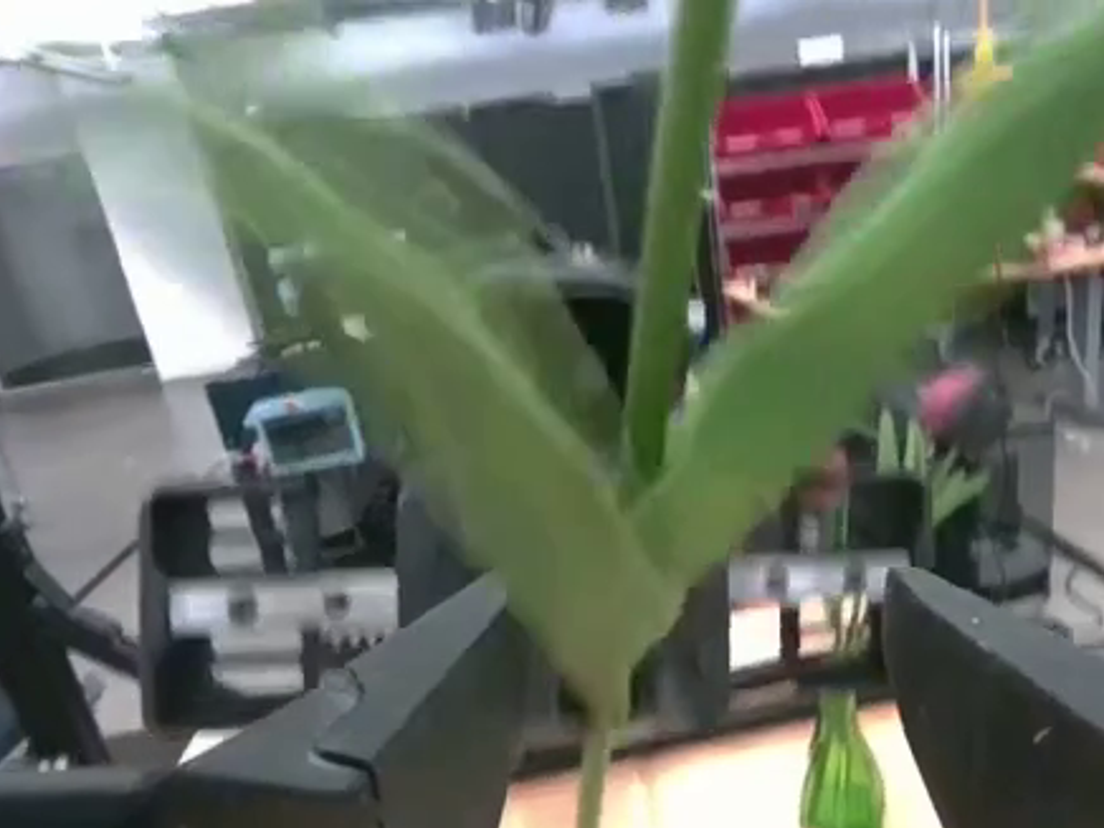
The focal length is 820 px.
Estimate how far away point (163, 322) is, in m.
4.90
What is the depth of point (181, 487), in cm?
17.0
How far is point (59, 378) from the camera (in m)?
4.85
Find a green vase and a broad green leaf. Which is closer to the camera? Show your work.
Green vase: at (844, 788), depth ≈ 55.3 cm
Broad green leaf: at (890, 277), depth ≈ 6.5 cm
Depths: 6.5 < 55.3
Closer to the camera: broad green leaf
